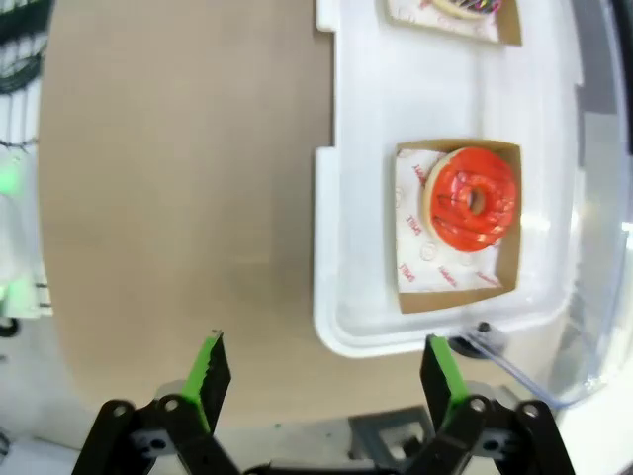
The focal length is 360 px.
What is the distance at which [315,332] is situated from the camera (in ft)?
1.07

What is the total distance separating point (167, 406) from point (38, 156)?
287mm

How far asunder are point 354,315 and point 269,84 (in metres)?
0.21

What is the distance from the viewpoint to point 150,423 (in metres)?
0.09

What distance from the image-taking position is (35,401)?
1072 mm

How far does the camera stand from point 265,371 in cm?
32.5

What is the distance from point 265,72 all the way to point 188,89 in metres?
0.07

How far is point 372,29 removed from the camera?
270 millimetres

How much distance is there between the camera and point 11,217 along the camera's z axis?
1.159 ft

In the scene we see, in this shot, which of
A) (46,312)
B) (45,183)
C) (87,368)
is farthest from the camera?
(46,312)

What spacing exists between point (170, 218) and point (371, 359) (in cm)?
23.1

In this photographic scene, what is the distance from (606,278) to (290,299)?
0.41 meters

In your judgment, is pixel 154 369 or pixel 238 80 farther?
pixel 154 369

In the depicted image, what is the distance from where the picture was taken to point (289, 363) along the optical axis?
0.33 meters

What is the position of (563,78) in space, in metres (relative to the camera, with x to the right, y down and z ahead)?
(0.283, -0.191, 0.311)

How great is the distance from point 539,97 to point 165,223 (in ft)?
1.30

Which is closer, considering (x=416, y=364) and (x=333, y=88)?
(x=333, y=88)

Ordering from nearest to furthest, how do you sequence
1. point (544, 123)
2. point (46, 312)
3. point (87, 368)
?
point (87, 368) → point (544, 123) → point (46, 312)

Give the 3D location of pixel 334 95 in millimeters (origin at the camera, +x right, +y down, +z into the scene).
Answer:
(14, -118, 267)

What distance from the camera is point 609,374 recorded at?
473mm

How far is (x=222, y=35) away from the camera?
0.26 metres

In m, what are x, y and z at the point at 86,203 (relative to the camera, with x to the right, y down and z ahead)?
(-0.201, -0.036, 0.266)

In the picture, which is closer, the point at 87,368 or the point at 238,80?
the point at 238,80
